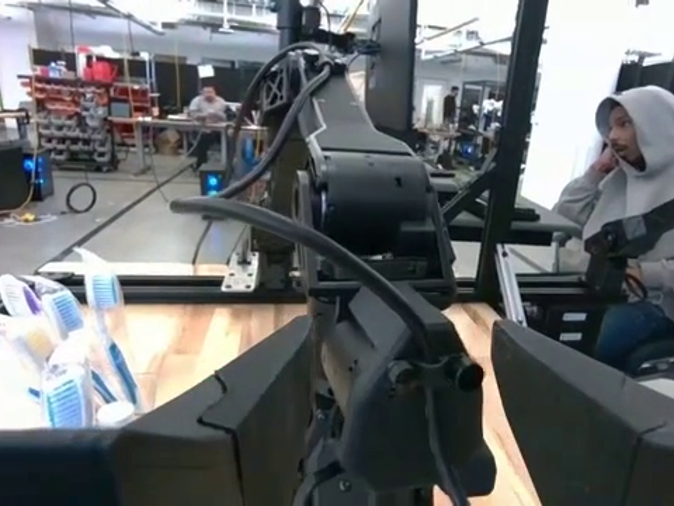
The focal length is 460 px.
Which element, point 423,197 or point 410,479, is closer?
point 410,479

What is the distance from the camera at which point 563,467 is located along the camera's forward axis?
7.4 cm

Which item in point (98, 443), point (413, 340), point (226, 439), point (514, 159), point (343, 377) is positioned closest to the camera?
point (98, 443)

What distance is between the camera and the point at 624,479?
0.059m

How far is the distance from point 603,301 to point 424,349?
29.53 inches

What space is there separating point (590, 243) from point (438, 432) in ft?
2.467

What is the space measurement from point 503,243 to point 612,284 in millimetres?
225

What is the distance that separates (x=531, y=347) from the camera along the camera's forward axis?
0.281ft

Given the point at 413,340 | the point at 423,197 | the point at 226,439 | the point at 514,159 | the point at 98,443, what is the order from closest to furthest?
1. the point at 98,443
2. the point at 226,439
3. the point at 413,340
4. the point at 423,197
5. the point at 514,159

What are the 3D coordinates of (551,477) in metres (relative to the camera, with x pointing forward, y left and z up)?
(0.078, -0.038, -0.040)

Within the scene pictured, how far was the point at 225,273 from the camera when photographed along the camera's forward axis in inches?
31.87

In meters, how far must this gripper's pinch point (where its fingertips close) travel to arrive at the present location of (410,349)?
0.068

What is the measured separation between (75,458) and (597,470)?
68mm

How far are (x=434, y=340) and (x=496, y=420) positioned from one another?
422 millimetres

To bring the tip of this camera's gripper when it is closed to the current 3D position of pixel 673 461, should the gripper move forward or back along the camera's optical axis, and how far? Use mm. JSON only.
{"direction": "back", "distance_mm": 58}

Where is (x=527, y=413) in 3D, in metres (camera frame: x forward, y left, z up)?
(0.086, -0.037, -0.031)

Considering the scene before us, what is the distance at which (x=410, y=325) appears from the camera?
0.174 metres

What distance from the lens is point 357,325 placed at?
21.3 centimetres

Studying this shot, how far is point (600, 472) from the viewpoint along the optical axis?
0.064 meters

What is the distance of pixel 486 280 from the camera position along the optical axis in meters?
0.766

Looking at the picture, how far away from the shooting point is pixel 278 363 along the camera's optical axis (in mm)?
81

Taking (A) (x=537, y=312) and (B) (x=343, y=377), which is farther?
(A) (x=537, y=312)

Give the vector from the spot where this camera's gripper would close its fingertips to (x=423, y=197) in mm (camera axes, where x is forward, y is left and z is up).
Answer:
(126, -28, 49)

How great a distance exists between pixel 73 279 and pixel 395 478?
708mm

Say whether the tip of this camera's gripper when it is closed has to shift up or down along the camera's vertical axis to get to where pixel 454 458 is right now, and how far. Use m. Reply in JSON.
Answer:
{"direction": "down", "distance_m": 0.063}

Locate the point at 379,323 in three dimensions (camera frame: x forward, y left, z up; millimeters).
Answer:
(193, -18, -30)

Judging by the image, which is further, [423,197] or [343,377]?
[423,197]
